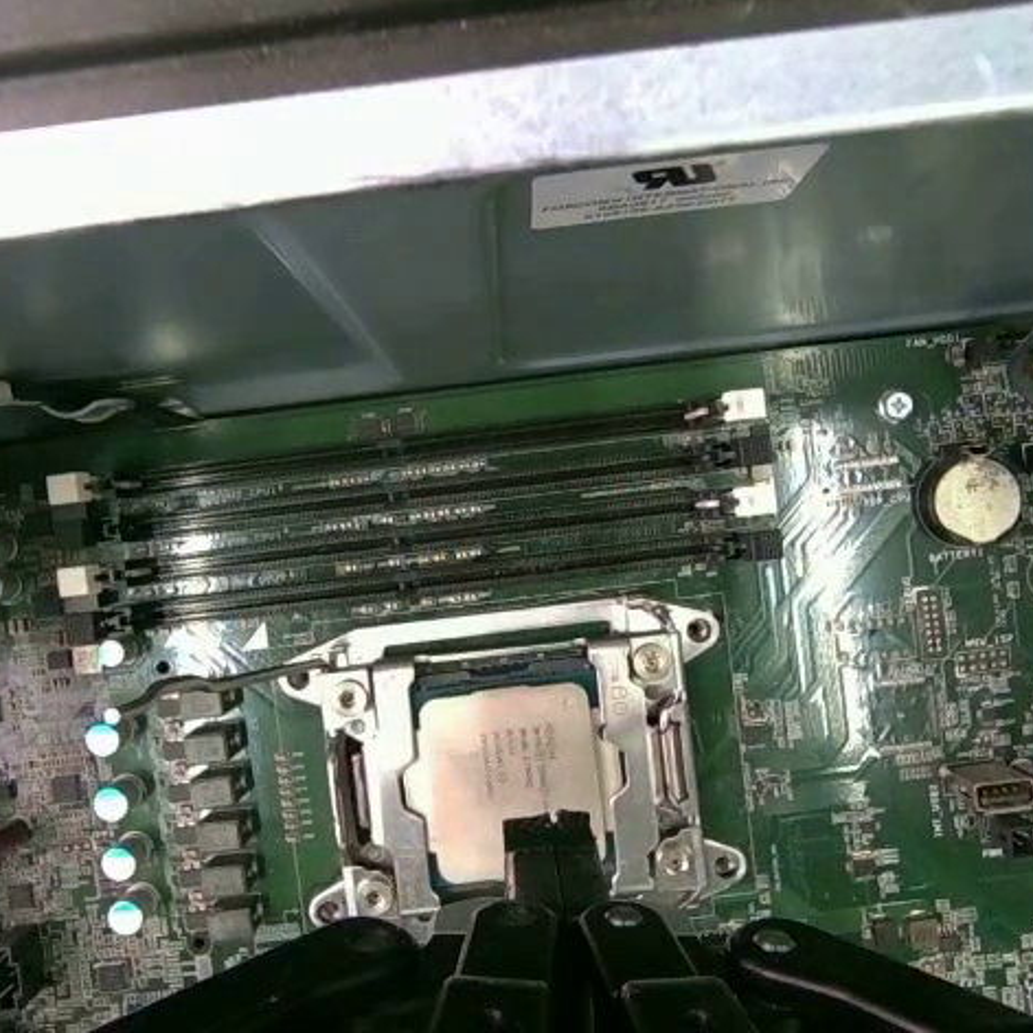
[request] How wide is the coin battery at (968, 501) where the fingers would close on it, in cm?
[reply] About 2.3 centimeters across.
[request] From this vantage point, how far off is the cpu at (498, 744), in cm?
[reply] Looks like 19.6 centimeters.
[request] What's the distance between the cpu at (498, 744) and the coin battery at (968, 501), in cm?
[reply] 12.0 centimeters or so.
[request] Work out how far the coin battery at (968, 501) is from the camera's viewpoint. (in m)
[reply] That's 0.197 meters.
